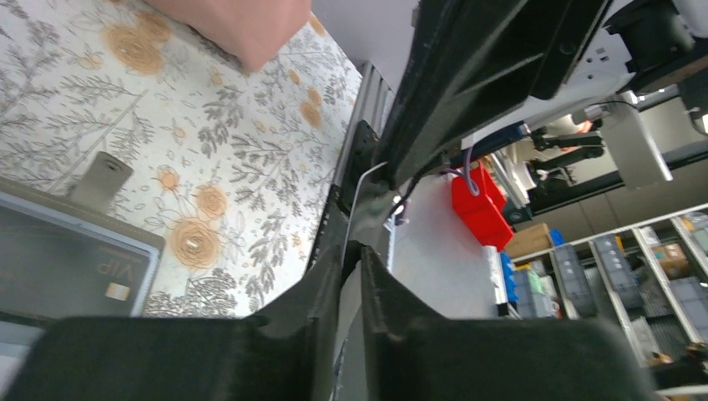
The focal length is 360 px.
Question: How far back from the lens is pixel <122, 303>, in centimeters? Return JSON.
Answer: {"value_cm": 21.0}

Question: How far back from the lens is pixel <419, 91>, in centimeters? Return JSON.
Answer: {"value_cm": 12.0}

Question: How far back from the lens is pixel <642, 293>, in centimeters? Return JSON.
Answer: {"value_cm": 312.4}

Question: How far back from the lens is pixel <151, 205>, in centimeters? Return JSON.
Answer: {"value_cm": 26.0}

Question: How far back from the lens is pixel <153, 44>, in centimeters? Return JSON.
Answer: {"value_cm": 31.6}

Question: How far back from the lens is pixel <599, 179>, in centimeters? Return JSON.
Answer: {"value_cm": 433.3}

